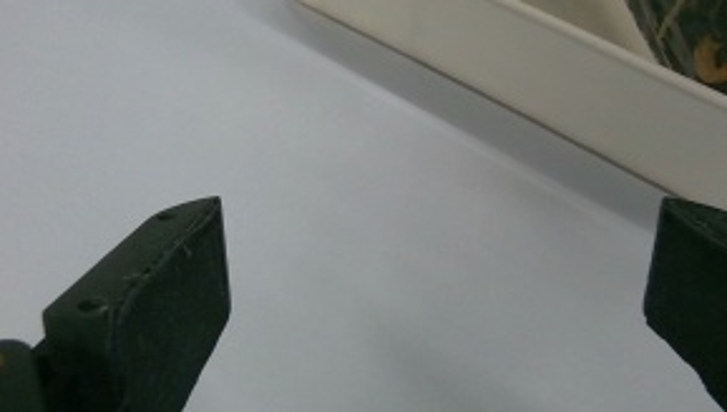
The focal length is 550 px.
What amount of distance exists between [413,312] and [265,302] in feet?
0.142

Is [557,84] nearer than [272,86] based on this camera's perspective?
Yes

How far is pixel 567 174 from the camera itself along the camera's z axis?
0.638ft

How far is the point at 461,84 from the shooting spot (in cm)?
21.7

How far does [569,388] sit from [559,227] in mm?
54

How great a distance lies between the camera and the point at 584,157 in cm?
19.9

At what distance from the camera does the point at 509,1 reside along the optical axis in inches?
6.60

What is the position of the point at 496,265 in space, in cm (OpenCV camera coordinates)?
(4.3, 1.9, 17.2)

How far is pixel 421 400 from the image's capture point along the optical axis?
0.147 m

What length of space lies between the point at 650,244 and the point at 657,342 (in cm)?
3.5

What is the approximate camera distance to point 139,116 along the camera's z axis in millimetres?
198

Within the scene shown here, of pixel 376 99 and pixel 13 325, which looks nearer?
pixel 13 325

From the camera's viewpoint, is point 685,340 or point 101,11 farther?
point 101,11

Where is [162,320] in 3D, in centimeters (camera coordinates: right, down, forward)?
(-2.6, 1.5, 7.4)

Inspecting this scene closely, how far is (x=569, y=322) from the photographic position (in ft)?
0.533

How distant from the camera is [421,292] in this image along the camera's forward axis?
0.166 meters

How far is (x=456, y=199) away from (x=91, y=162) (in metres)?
0.123
